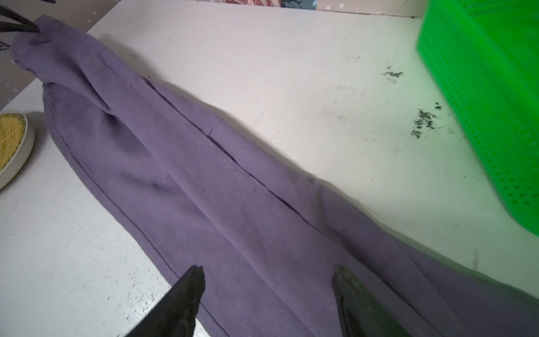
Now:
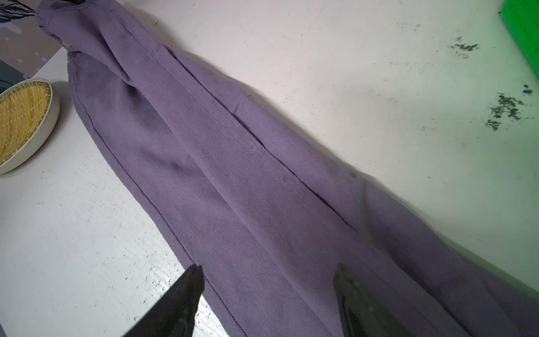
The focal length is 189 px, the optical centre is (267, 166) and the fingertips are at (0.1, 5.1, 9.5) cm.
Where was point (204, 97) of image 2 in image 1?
[181, 123]
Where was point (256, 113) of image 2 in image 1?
[228, 134]
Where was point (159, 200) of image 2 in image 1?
[140, 219]
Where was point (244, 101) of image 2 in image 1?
[217, 124]
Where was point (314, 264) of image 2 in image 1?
[282, 261]
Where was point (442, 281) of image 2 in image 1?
[383, 261]
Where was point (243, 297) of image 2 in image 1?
[222, 299]
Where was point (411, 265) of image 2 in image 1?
[359, 251]
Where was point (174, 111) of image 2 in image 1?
[153, 136]
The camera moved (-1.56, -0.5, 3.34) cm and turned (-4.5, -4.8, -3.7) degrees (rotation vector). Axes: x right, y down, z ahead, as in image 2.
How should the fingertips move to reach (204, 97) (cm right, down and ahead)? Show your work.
Match in image 1: (181, 123)
Lens distortion: small
Without the rotation = (181, 123) rotated by (4.5, 4.8, 3.7) degrees = (201, 104)
Parallax in y = 104 − 97 = 7 px, too small to triangulate
Depth ≈ 25.0 cm
Right of the camera ≈ -8.3 cm
Down from the camera ≈ -8.5 cm
Offset = (right, down, depth) − fingertips = (-8.3, -8.5, 25.0) − (0.1, 5.1, 9.5) = (-8.4, -13.6, 15.5) cm
Is that point where the fingertips would close? no
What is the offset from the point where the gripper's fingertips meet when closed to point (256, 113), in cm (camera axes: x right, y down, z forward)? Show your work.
Match in image 1: (228, 134)
Lens distortion: small, but non-square pixels can throw off triangulation
Depth ≈ 22.6 cm
Right of the camera ≈ -1.4 cm
Down from the camera ≈ -6.0 cm
Offset = (right, down, depth) − fingertips = (-1.4, -6.0, 22.6) − (0.1, 5.1, 9.5) = (-1.5, -11.1, 13.1) cm
Is that point where the fingertips would close? no
